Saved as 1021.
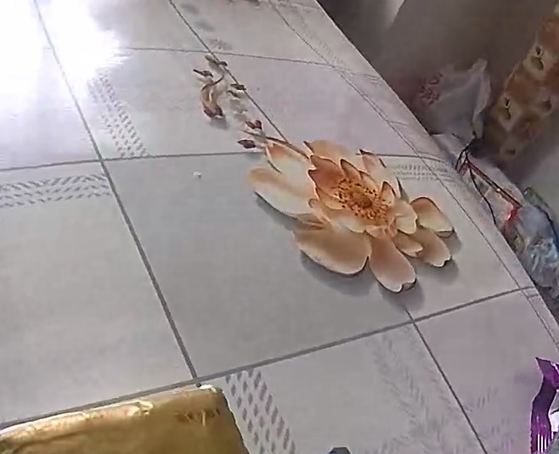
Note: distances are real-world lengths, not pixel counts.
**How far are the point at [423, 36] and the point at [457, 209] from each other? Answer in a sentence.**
Measured in 3D, the distance from the point at [423, 36] to the point at [457, 209] is 1.177 m.

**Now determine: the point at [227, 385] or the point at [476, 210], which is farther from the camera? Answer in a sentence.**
Ranking the point at [227, 385] and the point at [476, 210] by depth, the farther comes out as the point at [476, 210].

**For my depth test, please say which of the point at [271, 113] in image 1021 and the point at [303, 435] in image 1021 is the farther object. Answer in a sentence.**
Between the point at [271, 113] in image 1021 and the point at [303, 435] in image 1021, the greater distance from the camera belongs to the point at [271, 113] in image 1021.

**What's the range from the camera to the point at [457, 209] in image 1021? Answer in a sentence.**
From where the picture was taken, the point at [457, 209] in image 1021 is about 0.304 m away.

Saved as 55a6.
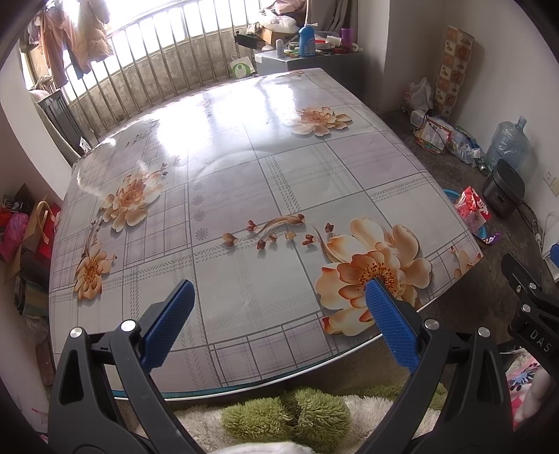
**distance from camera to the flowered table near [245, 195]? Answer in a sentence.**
The flowered table near [245, 195] sits 0.239 m from the camera.

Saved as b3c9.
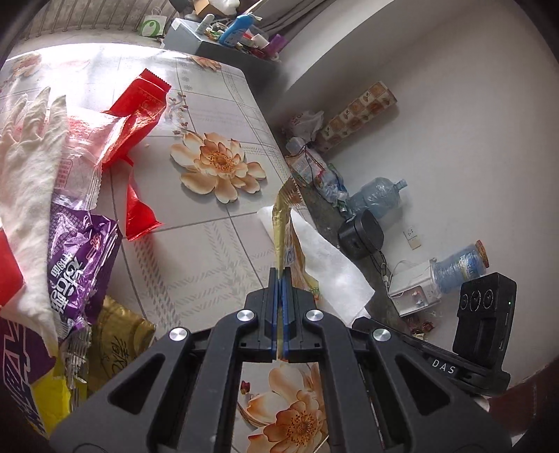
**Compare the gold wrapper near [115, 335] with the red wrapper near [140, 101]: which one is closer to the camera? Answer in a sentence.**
Comparing how far the gold wrapper near [115, 335] and the red wrapper near [140, 101] are from the camera, the nearer is the gold wrapper.

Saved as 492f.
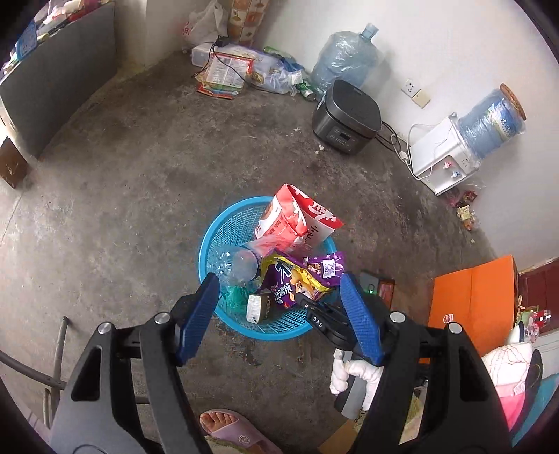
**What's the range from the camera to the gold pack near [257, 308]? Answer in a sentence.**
From the viewpoint of this photo, the gold pack near [257, 308] is 0.361 m away.

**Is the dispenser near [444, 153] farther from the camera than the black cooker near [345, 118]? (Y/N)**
Y

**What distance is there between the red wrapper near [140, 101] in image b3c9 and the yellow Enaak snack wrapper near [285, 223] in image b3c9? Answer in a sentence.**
distance from the red wrapper near [140, 101] in image b3c9 to the yellow Enaak snack wrapper near [285, 223] in image b3c9 is roughly 0.170 m

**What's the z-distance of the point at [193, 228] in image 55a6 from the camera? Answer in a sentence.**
The camera is separated from the point at [193, 228] in image 55a6 by 0.220 m.

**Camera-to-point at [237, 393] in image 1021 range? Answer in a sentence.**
The range from the camera to the point at [237, 393] in image 1021 is 0.157 m.

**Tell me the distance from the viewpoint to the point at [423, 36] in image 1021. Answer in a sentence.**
The photo places the point at [423, 36] in image 1021 at a depth of 1.323 m.

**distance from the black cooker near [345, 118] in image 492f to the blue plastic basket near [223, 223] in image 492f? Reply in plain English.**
Straight-line distance, the black cooker near [345, 118] in image 492f to the blue plastic basket near [223, 223] in image 492f: 0.557 m.

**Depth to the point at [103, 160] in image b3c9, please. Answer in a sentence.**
Measured from the camera, the point at [103, 160] in image b3c9 is 0.105 m away.

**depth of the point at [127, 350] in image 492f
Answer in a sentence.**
The depth at the point at [127, 350] in image 492f is 0.059 m.

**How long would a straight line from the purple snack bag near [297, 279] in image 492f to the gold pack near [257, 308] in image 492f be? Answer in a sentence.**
The purple snack bag near [297, 279] in image 492f and the gold pack near [257, 308] in image 492f sit about 0.089 m from each other.

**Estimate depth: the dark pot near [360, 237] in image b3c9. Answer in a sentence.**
The distance from the camera to the dark pot near [360, 237] in image b3c9 is 1.117 m.

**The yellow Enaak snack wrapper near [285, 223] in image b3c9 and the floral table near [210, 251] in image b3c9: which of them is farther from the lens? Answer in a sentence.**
For the yellow Enaak snack wrapper near [285, 223] in image b3c9 versus the floral table near [210, 251] in image b3c9, the deeper object is the floral table.

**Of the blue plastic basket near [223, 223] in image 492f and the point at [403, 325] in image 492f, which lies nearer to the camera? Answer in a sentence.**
Between the blue plastic basket near [223, 223] in image 492f and the point at [403, 325] in image 492f, the one that comes first in depth is the point at [403, 325] in image 492f.

